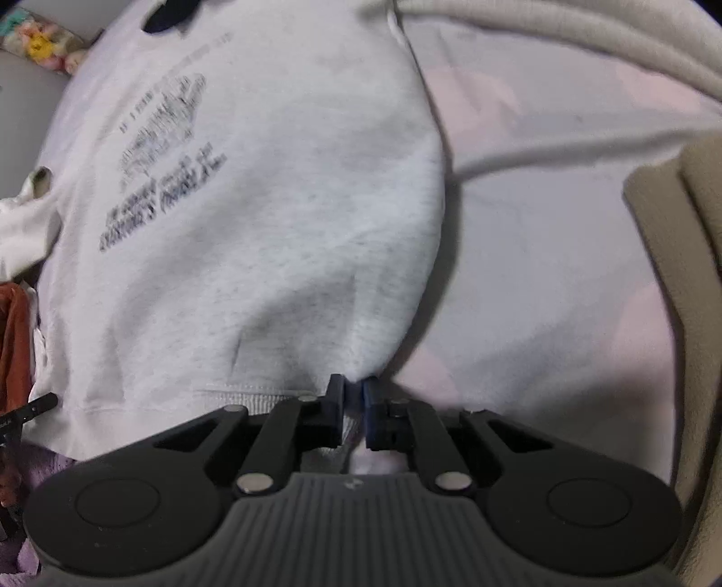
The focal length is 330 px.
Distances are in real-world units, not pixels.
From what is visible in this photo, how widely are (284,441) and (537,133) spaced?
0.511 ft

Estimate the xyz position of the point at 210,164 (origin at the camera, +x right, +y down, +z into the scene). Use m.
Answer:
(-0.093, -0.089, 0.188)

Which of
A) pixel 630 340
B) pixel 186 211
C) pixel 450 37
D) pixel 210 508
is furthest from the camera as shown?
pixel 186 211

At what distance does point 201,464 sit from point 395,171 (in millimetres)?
125

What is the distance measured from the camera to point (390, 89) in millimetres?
145

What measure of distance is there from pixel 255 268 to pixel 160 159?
0.165 meters

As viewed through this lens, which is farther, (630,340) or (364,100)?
(364,100)

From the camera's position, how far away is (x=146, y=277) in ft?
0.651

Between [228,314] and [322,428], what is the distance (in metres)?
0.084

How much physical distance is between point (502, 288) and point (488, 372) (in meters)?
0.033

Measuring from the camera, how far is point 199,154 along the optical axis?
7.72 inches

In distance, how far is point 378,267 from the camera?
0.405 feet

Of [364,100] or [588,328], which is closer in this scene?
[588,328]

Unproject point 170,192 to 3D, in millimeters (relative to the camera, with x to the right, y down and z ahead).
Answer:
(-125, -75, 194)

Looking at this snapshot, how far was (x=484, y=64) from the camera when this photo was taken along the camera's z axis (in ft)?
0.432

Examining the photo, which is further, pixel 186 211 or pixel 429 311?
pixel 186 211

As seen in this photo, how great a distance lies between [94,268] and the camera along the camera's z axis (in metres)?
0.248

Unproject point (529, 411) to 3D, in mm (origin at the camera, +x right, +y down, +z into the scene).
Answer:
(70, 44, 116)

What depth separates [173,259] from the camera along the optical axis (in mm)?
190

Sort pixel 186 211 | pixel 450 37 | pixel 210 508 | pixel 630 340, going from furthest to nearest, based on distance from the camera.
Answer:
pixel 186 211 → pixel 450 37 → pixel 630 340 → pixel 210 508

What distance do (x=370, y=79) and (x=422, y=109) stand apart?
3.9 cm

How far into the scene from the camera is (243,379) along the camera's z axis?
0.141 meters

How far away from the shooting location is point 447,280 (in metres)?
0.130
